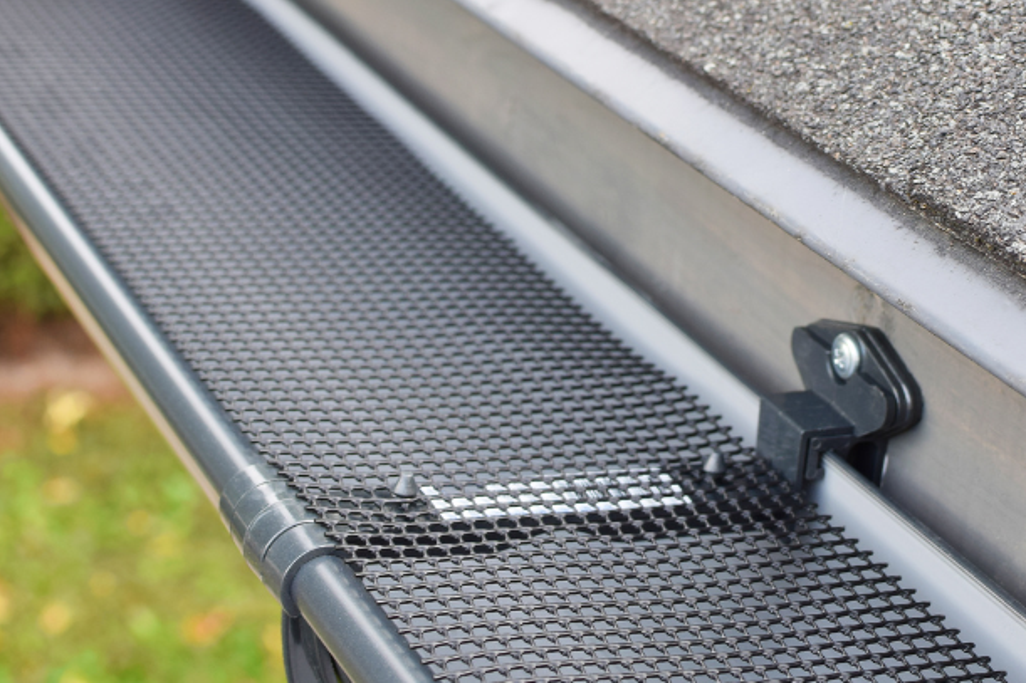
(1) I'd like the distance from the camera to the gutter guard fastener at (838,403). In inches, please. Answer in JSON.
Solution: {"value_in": 19.8}
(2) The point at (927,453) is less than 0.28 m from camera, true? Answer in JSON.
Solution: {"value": false}
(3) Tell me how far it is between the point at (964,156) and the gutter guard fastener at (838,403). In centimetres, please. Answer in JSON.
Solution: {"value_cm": 7.8}
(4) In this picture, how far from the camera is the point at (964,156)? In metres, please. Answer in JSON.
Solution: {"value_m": 0.464}
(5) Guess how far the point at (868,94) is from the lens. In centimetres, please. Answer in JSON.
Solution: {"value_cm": 48.7}
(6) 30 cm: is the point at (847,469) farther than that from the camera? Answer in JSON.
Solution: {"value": true}
